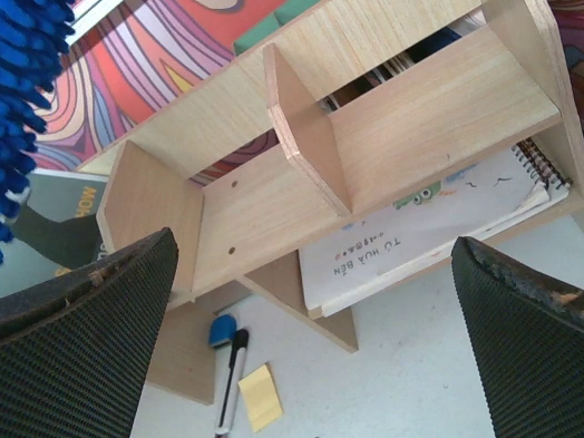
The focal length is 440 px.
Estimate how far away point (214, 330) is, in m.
0.728
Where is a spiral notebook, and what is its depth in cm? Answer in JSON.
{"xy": [484, 198], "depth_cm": 44.8}
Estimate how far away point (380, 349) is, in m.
0.570
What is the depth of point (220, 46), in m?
0.718
